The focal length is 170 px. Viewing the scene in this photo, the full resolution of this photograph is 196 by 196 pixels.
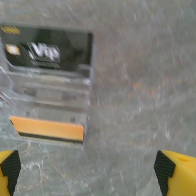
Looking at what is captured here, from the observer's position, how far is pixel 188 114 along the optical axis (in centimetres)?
25.4

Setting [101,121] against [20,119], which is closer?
[20,119]

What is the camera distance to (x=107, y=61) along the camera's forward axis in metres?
0.266

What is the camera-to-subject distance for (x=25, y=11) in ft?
0.918

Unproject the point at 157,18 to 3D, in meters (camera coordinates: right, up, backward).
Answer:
(0.099, 0.133, -0.288)

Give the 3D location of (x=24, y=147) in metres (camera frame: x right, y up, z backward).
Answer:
(-0.103, -0.069, -0.233)

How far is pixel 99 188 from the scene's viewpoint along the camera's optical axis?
0.745 feet

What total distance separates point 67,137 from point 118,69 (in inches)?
4.96

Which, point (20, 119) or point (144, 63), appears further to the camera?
point (144, 63)

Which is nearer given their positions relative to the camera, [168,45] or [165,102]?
[165,102]

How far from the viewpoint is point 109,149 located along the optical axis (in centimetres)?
23.8

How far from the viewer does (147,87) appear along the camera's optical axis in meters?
0.261

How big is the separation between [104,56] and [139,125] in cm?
11.7

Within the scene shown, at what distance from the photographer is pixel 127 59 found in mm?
269

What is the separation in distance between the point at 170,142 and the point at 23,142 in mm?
204

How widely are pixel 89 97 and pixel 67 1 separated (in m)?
0.175

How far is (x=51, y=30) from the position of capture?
149 mm
